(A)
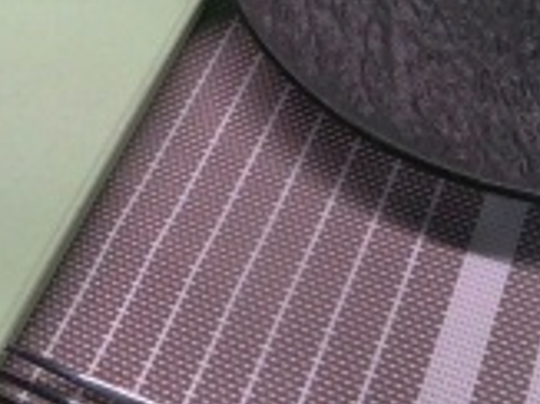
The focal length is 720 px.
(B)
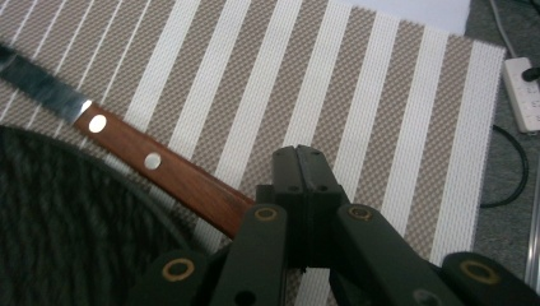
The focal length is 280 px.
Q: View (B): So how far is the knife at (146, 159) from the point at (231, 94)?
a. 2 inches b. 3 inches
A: a.
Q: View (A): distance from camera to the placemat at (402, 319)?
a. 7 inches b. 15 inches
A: a.
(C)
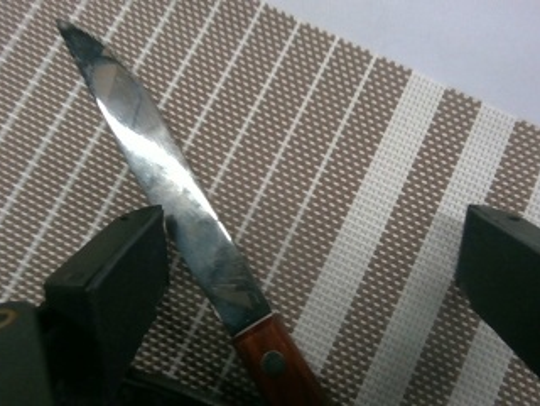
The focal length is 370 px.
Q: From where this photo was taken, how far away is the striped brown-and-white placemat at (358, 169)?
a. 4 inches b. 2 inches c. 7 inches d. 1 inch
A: a.
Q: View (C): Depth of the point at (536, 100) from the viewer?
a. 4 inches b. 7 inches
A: a.
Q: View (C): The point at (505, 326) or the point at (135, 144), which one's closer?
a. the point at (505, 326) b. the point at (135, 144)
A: a.
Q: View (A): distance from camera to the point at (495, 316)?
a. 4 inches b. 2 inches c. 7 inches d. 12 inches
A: c.
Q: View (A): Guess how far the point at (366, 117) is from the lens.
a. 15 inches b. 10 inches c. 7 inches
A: c.
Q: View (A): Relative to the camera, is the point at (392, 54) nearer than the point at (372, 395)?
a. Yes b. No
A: b.
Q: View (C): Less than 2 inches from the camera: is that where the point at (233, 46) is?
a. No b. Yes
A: a.
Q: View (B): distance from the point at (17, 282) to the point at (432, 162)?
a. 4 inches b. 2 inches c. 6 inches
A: c.
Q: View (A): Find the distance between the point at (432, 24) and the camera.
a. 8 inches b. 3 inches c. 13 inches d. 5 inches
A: a.
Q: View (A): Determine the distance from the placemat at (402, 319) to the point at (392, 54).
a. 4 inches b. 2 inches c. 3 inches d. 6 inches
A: c.
